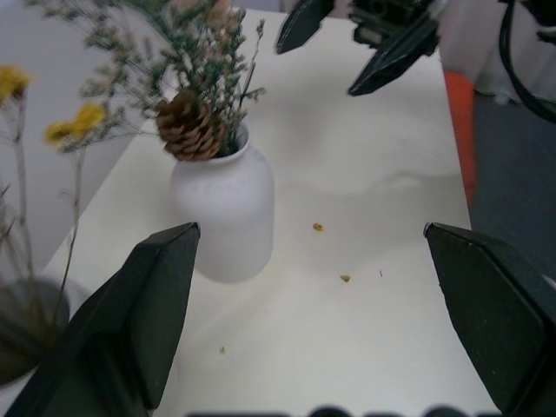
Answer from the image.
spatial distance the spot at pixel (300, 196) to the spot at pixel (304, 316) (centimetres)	12.8
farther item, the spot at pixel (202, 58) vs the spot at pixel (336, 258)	spot at pixel (336, 258)
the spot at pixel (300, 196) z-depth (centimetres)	36.4
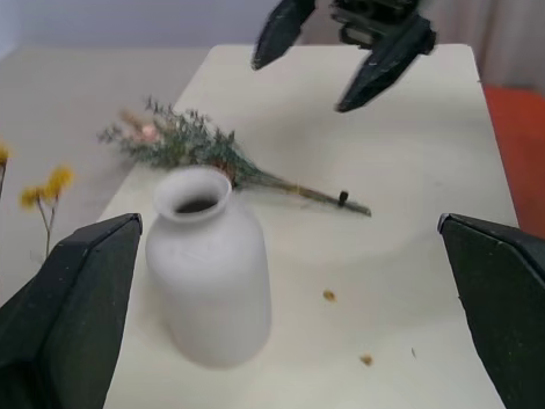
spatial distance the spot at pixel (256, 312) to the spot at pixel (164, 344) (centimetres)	8.6
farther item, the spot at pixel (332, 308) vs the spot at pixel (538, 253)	spot at pixel (332, 308)
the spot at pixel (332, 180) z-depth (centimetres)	46.7
